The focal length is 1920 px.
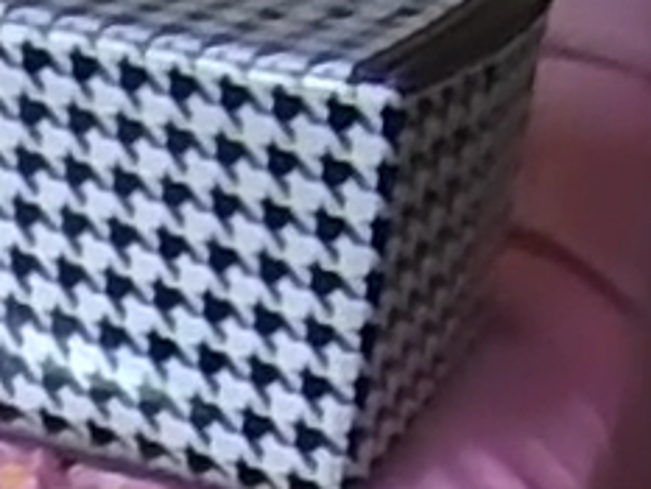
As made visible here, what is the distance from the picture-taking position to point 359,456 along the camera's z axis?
71.0 centimetres

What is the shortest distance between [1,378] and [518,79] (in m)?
0.235

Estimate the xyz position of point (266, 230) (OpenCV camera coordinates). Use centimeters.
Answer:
(-2.1, -0.5, 68.9)

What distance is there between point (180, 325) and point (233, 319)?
2.3cm

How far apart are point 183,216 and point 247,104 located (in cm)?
5.4

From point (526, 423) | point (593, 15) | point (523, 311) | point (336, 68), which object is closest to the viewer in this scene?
point (336, 68)

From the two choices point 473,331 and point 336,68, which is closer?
point 336,68

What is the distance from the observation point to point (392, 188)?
67.7 cm

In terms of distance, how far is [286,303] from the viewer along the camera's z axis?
696mm

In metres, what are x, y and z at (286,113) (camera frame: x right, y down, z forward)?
(-0.014, -0.046, 0.676)

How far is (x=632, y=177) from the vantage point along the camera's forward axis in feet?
3.950

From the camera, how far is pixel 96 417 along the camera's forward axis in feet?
2.388

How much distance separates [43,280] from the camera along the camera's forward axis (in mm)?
731

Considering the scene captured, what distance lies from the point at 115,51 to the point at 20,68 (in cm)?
4.0

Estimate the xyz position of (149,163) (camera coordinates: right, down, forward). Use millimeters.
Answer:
(-65, -30, 704)

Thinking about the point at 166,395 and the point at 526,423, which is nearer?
the point at 166,395

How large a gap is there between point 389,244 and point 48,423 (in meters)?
0.154

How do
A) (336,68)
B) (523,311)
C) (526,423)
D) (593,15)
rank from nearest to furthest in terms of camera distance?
(336,68) < (526,423) < (523,311) < (593,15)

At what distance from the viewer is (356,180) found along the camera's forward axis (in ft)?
2.205

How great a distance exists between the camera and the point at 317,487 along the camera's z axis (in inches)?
27.83

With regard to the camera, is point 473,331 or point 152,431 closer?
point 152,431

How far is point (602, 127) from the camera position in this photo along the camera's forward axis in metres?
1.160

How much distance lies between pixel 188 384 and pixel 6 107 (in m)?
0.125
